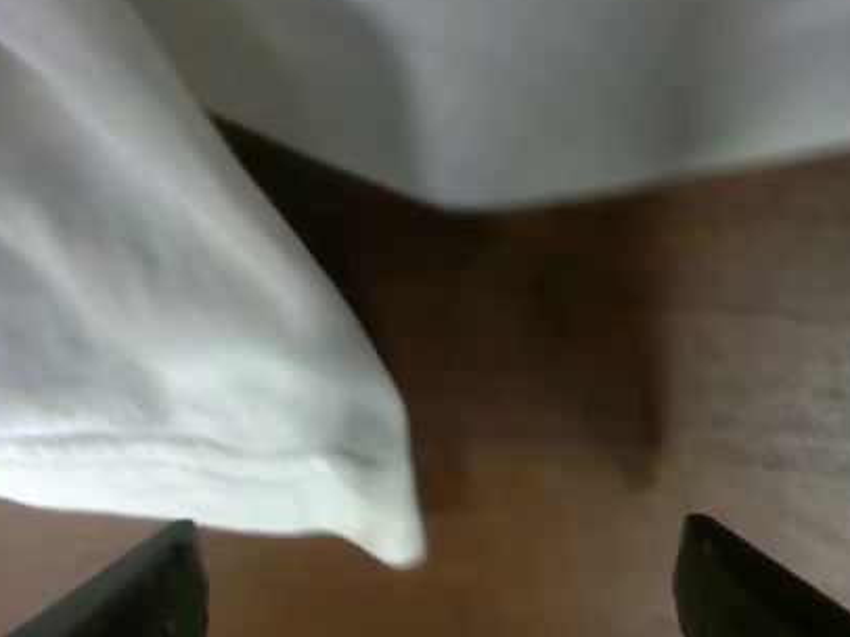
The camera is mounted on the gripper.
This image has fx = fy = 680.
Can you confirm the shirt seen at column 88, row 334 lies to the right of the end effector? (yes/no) No.
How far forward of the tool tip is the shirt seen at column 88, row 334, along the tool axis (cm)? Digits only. 2
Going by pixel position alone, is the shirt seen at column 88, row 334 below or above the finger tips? Above.
